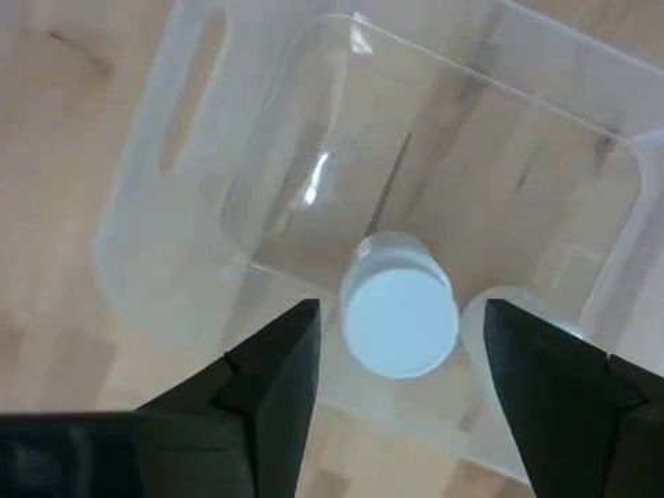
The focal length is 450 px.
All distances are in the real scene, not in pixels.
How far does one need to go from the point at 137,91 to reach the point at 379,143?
11.2cm

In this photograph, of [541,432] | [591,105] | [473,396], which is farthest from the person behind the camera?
[473,396]

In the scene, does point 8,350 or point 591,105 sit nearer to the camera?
point 591,105

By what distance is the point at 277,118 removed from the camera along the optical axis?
206 mm

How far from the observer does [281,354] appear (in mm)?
76

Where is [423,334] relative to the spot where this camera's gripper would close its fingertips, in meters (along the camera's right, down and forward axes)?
(0.009, 0.008, 0.029)

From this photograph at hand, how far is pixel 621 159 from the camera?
196 millimetres

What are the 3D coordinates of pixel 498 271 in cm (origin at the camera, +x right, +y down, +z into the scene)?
(7.9, 1.1, 20.6)

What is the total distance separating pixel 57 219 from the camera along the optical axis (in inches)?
8.67

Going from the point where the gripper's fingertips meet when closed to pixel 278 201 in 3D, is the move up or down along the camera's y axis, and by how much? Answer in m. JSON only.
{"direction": "up", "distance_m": 0.040}

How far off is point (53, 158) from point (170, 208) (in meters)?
0.058

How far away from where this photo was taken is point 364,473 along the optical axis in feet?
0.738

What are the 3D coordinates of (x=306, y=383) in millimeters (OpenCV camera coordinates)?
(-5, 26, 87)

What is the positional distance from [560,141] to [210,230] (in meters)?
0.166

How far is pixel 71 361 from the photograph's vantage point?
0.229 m

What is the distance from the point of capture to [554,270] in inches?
8.04

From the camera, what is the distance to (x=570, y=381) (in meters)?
0.071

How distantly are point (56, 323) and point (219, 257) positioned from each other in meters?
0.087

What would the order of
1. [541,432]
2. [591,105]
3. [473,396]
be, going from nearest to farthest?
[541,432], [591,105], [473,396]

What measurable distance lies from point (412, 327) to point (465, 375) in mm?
95

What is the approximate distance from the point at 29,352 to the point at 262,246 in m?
0.126

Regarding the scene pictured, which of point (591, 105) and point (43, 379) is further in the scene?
point (43, 379)

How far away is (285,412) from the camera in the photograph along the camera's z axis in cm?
7.4

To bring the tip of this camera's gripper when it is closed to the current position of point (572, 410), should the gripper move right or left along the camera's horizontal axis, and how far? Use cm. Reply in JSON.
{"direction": "right", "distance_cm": 2.0}

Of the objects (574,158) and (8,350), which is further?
(8,350)

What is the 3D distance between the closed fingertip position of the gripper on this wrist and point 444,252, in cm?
10.6

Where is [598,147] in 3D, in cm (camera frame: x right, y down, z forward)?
(12.2, -4.7, 19.6)
